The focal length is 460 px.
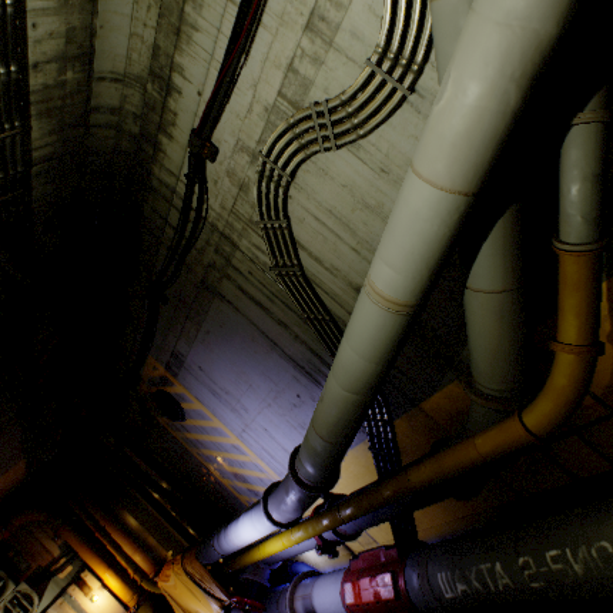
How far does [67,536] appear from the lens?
12.7m

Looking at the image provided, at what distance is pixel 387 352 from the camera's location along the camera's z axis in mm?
3755

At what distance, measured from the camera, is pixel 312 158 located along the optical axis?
449 cm

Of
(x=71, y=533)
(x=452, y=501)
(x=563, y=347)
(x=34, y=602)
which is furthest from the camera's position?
(x=71, y=533)

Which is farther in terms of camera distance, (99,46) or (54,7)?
(99,46)

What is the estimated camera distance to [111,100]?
208 inches

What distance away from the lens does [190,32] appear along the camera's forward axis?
4.44 metres

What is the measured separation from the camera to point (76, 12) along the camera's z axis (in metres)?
4.20

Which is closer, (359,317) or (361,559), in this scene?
(359,317)

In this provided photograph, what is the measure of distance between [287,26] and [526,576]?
208 inches

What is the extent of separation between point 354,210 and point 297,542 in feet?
16.5

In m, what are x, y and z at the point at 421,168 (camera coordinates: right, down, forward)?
(0.69, -0.84, 2.76)

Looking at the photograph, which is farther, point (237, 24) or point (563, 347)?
point (237, 24)

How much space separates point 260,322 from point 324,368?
108 centimetres

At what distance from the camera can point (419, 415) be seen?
5.64m

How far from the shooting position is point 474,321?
3.71 m

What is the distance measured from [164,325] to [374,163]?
5.01 m

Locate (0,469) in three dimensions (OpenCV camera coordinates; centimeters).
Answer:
(-760, 403, 1111)

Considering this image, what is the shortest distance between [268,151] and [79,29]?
2233mm

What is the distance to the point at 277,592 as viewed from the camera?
8.95 meters

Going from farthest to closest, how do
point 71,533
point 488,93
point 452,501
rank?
point 71,533 > point 452,501 > point 488,93

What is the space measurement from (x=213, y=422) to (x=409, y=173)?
7032mm

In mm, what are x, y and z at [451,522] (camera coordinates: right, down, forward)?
(1950, 2921, 6411)
